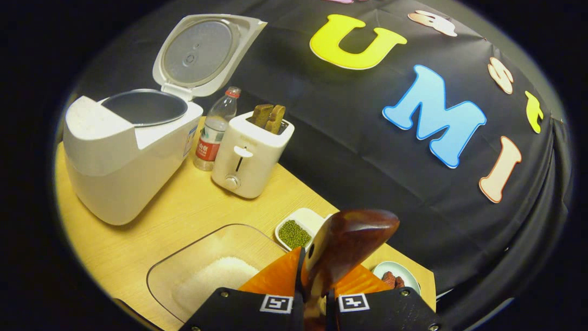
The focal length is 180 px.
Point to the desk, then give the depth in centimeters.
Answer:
[181,205], 27.6 centimeters

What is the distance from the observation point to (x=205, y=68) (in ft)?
0.898

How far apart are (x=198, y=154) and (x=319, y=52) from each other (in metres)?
0.545

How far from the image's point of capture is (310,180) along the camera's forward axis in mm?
645

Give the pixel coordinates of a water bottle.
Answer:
[216,130]

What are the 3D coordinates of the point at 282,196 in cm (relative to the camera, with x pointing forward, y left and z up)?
(44.9, 3.0, -9.0)

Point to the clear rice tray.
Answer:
[203,270]

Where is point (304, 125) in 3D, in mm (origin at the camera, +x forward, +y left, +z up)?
(607, -33, 161)

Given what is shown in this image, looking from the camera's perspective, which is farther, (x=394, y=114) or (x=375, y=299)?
(x=394, y=114)

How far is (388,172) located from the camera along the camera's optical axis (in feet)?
1.742

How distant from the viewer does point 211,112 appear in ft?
1.070

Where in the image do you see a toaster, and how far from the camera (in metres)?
(249,151), 0.313 metres

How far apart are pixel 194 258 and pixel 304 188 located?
1.274ft

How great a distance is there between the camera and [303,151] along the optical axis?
630mm

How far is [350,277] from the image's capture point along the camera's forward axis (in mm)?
82

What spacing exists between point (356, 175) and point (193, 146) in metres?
0.534

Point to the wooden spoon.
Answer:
(347, 243)

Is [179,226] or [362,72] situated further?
[362,72]

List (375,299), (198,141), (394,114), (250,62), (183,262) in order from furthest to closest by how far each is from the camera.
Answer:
(250,62) > (394,114) > (198,141) > (183,262) > (375,299)

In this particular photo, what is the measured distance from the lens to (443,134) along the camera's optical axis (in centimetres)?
42.8

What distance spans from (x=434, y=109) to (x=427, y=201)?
0.370 m

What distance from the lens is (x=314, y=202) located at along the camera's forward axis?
48.7cm
